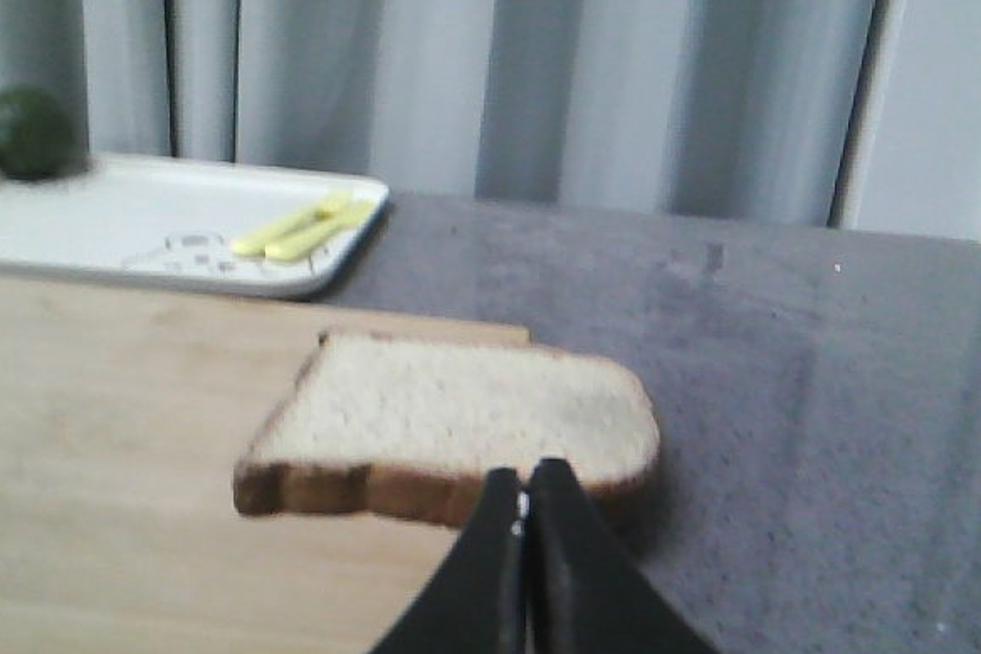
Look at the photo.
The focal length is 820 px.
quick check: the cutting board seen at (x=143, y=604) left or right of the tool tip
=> Left
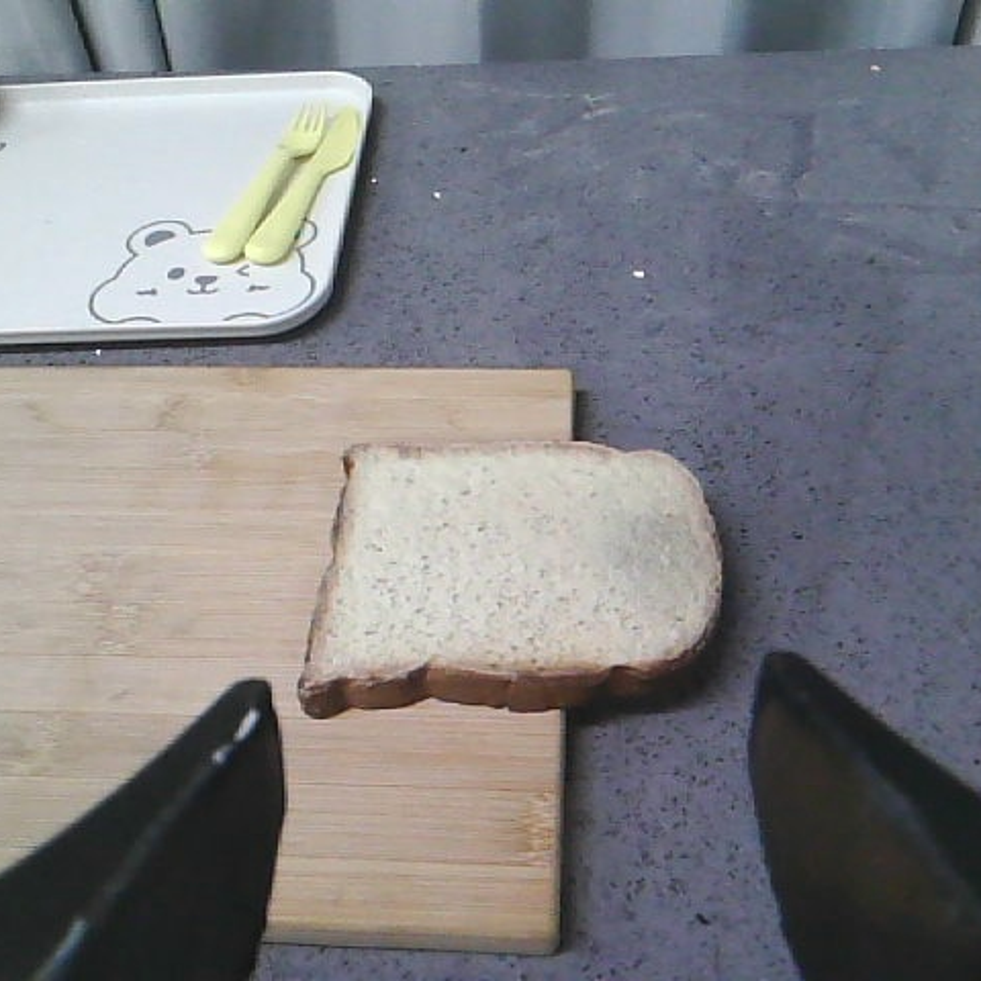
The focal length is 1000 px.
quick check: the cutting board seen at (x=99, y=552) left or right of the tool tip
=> Left
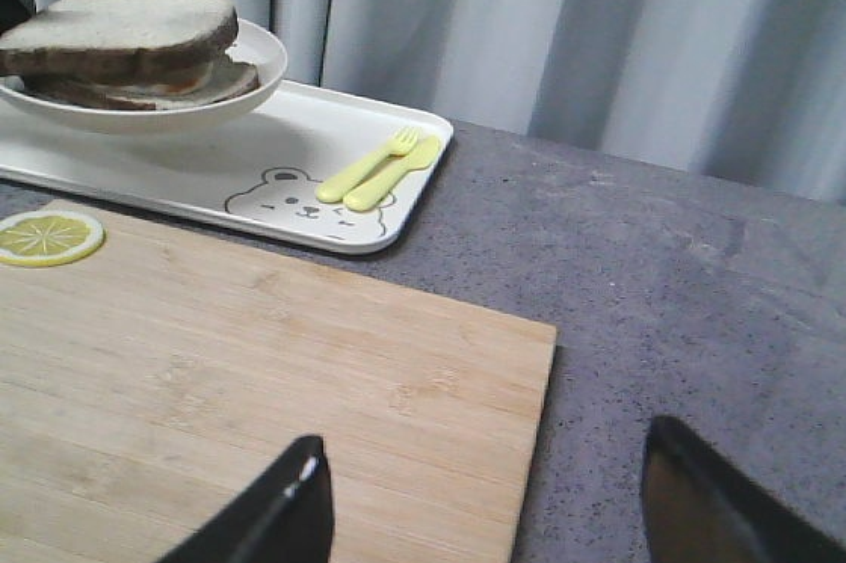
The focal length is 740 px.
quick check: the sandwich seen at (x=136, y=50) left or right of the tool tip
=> Left
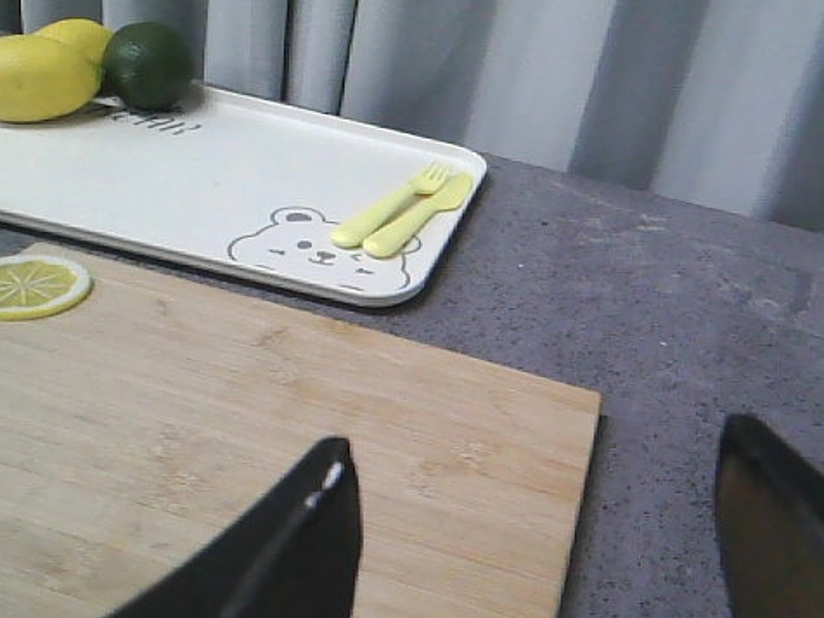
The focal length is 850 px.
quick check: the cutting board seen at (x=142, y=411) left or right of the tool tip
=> Left
